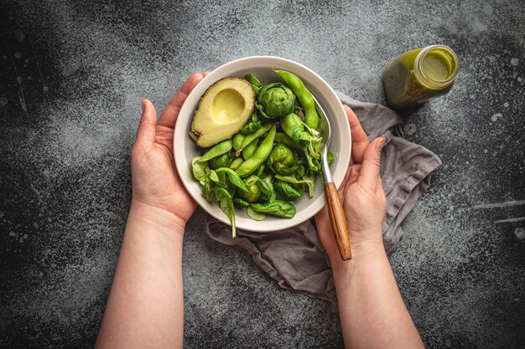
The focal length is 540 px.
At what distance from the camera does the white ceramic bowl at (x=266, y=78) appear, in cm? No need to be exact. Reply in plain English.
In camera coordinates, the white ceramic bowl at (x=266, y=78) has a depth of 67 cm.
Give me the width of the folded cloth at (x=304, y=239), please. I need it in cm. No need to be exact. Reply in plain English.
The breadth of the folded cloth at (x=304, y=239) is about 26 cm.
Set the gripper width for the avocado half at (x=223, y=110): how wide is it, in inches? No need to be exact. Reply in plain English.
From the image, the width of the avocado half at (x=223, y=110) is estimated at 2 in.
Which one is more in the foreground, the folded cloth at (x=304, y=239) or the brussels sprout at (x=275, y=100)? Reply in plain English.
The nearer to the camera, of the folded cloth at (x=304, y=239) and the brussels sprout at (x=275, y=100), is the brussels sprout.
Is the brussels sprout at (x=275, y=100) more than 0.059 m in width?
no
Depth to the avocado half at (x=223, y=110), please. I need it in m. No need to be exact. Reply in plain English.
The depth of the avocado half at (x=223, y=110) is 0.65 m.
